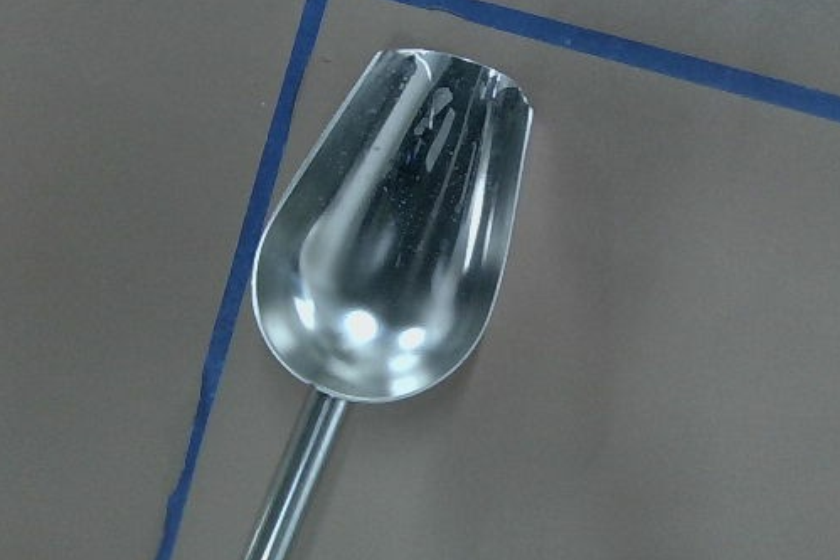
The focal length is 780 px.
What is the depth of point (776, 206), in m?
0.321
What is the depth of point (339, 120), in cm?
32.2
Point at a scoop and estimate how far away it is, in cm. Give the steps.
Pixel: (381, 259)
Edge pixels: (254, 310), (457, 367)
Apparent size = √((457 - 254)² + (367 - 310)²) = 211 px
Actual size ≈ 8.7 cm
Distance from the camera = focal length × actual size / apparent size = 780 × 8.7 / 211 = 32.2 cm
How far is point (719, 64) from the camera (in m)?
0.321
